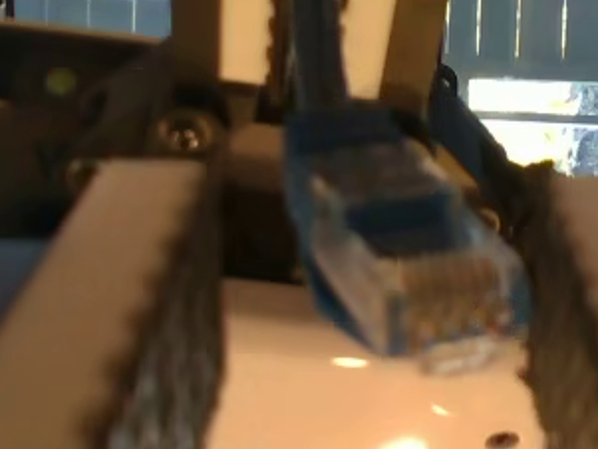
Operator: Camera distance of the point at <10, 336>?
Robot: 8.4 cm.
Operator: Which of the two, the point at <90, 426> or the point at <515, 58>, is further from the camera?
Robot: The point at <515, 58>.
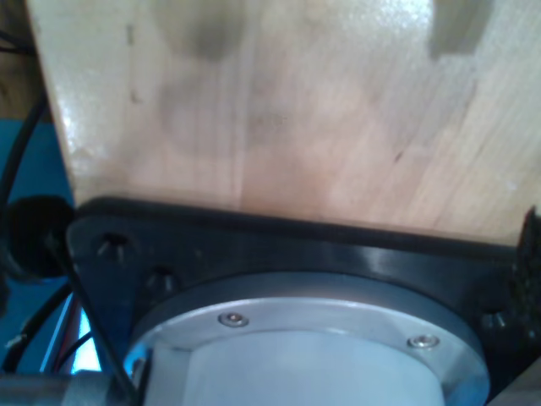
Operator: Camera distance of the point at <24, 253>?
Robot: 14.0 cm.
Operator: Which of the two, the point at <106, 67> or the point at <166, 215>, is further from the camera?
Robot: The point at <166, 215>.
